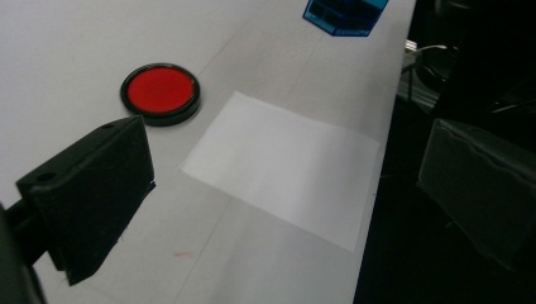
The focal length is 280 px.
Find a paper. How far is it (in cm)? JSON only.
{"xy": [291, 162], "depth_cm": 24.1}
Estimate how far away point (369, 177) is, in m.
0.244
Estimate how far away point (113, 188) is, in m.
0.068
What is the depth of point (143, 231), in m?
0.191
